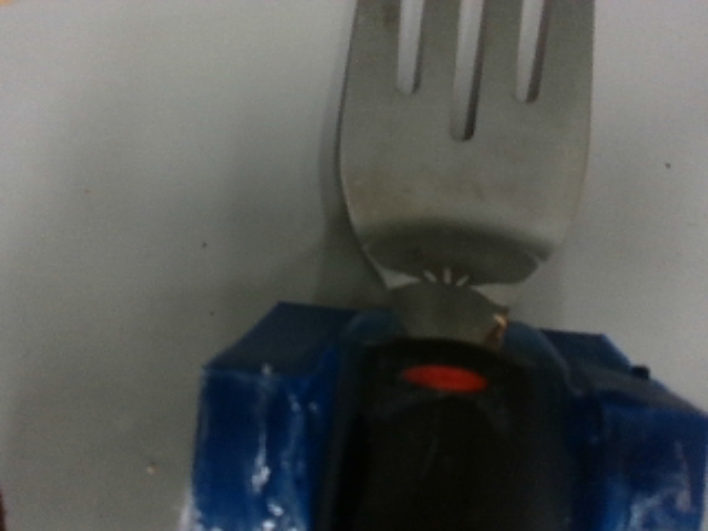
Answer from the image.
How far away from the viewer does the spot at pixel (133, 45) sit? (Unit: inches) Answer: 5.0 inches.
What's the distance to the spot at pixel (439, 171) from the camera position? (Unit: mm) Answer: 113 millimetres.
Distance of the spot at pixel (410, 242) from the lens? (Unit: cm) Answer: 10.8 centimetres.
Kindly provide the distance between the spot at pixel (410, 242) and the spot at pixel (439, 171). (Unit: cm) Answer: 1.4 centimetres.
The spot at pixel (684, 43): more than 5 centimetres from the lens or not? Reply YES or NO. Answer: YES.
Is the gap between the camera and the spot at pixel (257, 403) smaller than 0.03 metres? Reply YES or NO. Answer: NO.
